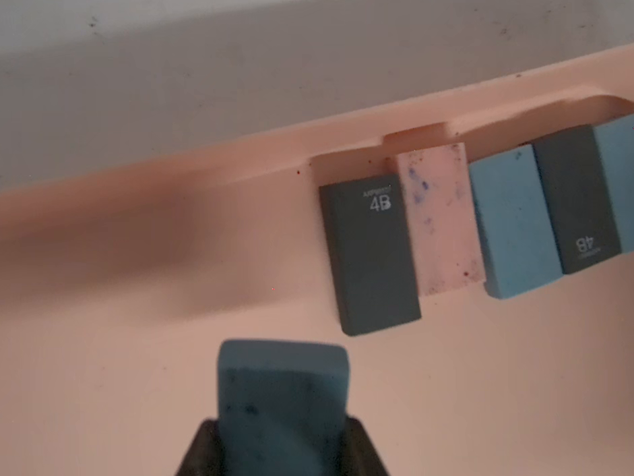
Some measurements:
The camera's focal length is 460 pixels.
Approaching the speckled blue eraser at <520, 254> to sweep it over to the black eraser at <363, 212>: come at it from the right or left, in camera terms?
right
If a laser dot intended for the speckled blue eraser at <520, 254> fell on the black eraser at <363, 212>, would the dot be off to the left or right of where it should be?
left
